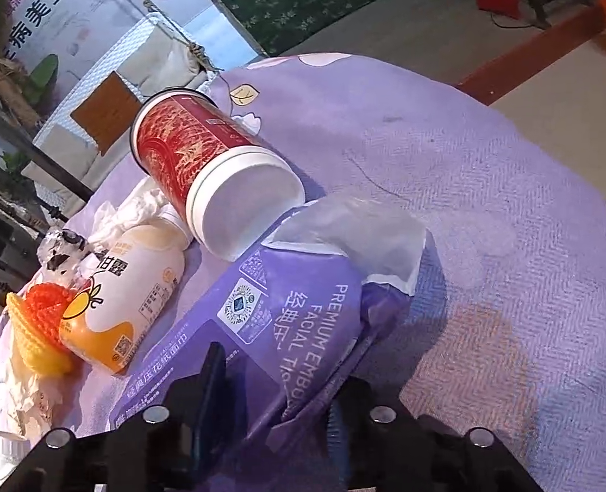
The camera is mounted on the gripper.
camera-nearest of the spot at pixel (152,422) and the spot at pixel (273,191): spot at pixel (152,422)
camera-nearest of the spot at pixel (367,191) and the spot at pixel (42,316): spot at pixel (367,191)
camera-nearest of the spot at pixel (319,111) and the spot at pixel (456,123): spot at pixel (456,123)
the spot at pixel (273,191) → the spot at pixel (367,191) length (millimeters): 46
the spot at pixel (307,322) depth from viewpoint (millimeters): 94
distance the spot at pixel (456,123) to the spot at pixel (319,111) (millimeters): 102
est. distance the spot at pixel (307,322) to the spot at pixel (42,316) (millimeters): 256
